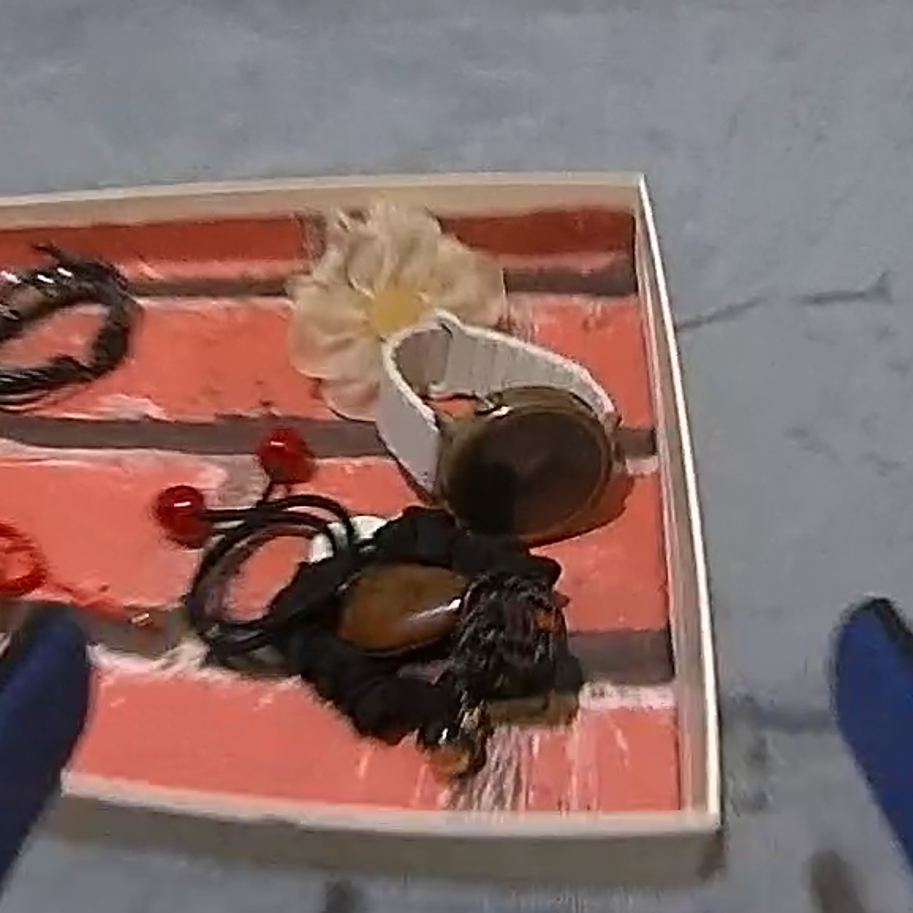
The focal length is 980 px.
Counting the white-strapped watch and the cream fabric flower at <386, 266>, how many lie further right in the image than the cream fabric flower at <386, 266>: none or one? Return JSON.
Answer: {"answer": "one"}
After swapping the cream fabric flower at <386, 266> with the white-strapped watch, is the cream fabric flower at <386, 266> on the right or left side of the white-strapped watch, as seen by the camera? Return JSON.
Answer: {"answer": "right"}
